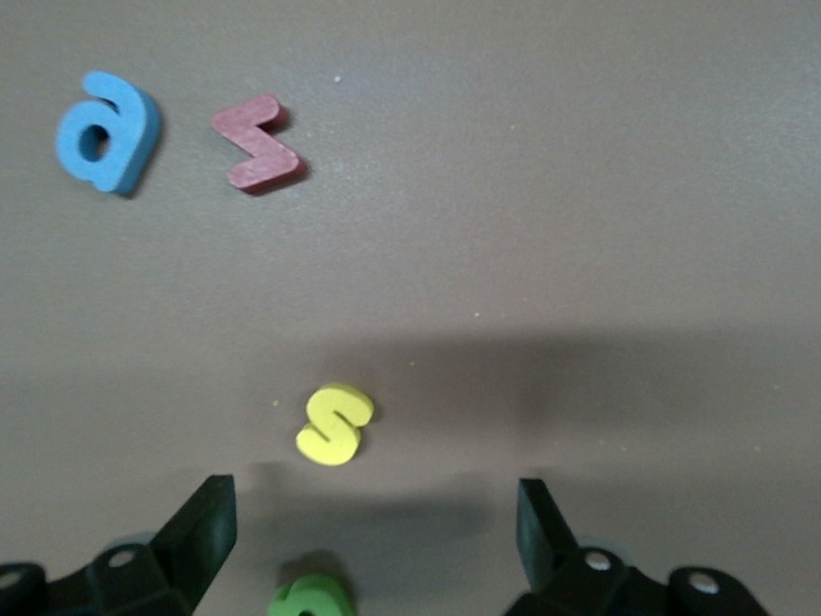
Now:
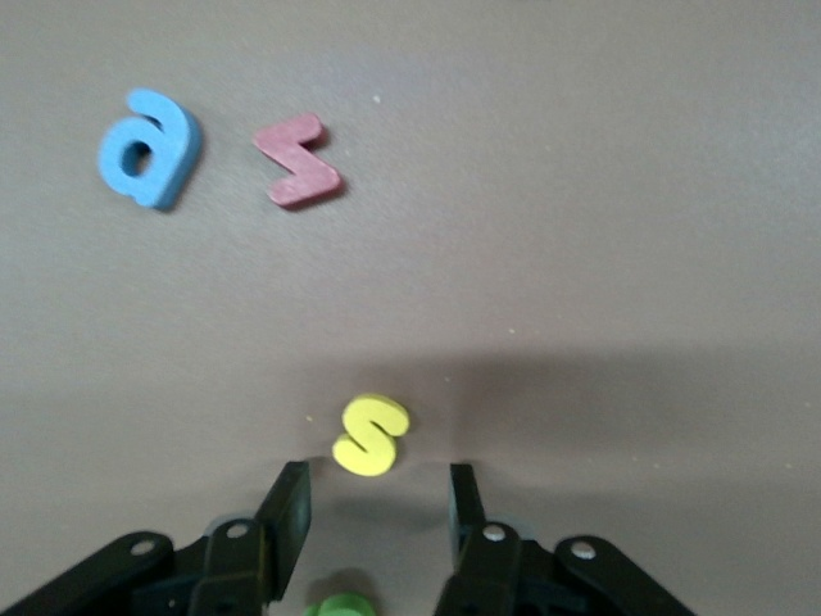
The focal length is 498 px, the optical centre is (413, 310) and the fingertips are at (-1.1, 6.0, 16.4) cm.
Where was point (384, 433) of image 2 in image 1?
[347, 423]
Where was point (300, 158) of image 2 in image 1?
[259, 141]
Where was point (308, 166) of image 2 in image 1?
[267, 148]
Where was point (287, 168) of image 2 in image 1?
[247, 151]
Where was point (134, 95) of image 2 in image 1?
[89, 77]
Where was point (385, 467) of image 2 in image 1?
[348, 457]
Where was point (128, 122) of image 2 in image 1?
[85, 105]
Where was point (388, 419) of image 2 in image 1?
[351, 409]
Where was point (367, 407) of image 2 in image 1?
[331, 397]
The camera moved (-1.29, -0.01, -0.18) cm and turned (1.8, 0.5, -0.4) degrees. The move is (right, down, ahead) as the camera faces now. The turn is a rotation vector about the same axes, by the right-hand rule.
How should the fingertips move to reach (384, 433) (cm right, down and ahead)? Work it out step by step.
Same point in image 1: (347, 423)
Lens distortion: small
With the camera's turn undone = (347, 423) rotated by (-1.8, -0.5, 0.4) degrees = (341, 439)
Shift in x = 341 - 384 = -43 px
Pixels from centre = 341 - 413 = -72 px
Depth = (focal length * move right - pixels from centre * move ahead) / shift = (498 * (-1.29) - (-72) * (-0.18)) / (-43) = (-642.42 - 12.96) / (-43) = -655.38 / (-43) = 15.2 cm
Right of the camera = (x - centre x) * depth / focal length = (384 - 413) * 15.2 / 498 = -0.9 cm
Down from the camera = (y - centre y) * depth / focal length = (433 - 310) * 15.2 / 498 = 3.8 cm
Offset = (right, down, depth) - fingertips = (-0.9, 3.8, 15.2) - (-1.1, 6.0, 16.4) = (0.2, -2.2, -1.2) cm
Between the fingers? no
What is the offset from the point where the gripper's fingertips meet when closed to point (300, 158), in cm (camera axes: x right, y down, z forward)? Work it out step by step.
Same point in image 1: (259, 141)
Lens distortion: small
With the camera's turn undone = (259, 141) rotated by (-1.8, -0.5, 0.4) degrees = (257, 157)
Shift in x = 257 - 300 = -43 px
Pixels from centre = 257 - 413 = -156 px
Depth = (focal length * move right - pixels from centre * move ahead) / shift = (498 * (-1.29) - (-156) * (-0.18)) / (-43) = (-642.42 - 28.08) / (-43) = -670.5 / (-43) = 15.6 cm
Right of the camera = (x - centre x) * depth / focal length = (300 - 413) * 15.6 / 498 = -3.5 cm
Down from the camera = (y - centre y) * depth / focal length = (158 - 310) * 15.6 / 498 = -4.8 cm
Offset = (right, down, depth) - fingertips = (-3.5, -4.8, 15.6) - (-1.1, 6.0, 16.4) = (-2.4, -10.8, -0.8) cm
Between the fingers? no
